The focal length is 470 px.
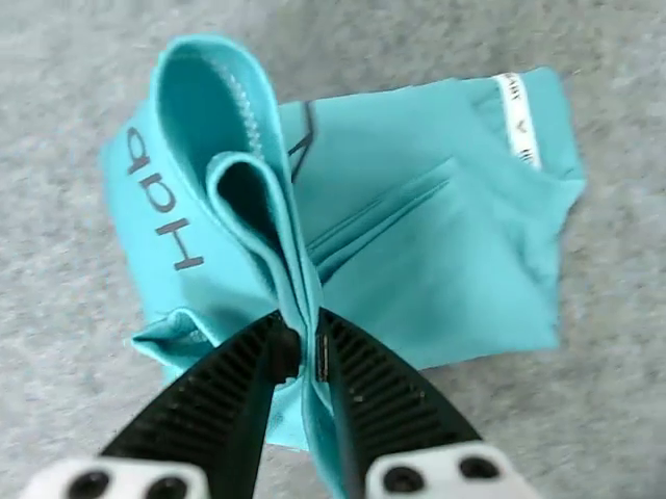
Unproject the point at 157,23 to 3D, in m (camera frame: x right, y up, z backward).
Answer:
(-0.071, 0.096, -0.206)

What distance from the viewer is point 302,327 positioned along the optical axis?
130 mm

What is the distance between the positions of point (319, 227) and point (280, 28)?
88 mm

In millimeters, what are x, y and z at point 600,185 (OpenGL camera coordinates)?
(129, 27, -219)

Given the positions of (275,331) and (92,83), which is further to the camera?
(92,83)

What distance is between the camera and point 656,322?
0.232 m

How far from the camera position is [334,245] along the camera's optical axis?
207mm

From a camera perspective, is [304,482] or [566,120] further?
[304,482]

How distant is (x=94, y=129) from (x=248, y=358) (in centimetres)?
15.9

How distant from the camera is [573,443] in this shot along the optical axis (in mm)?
246

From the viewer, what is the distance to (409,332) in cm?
21.2

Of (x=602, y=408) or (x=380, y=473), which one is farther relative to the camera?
(x=602, y=408)

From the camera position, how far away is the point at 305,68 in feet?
0.685

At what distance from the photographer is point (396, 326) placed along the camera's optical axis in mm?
211

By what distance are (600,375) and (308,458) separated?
0.155 meters

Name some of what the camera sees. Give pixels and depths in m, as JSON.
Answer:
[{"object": "half-folded teal cotton shirt", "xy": [436, 259], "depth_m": 0.212}]

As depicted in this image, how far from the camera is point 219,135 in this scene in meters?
0.135
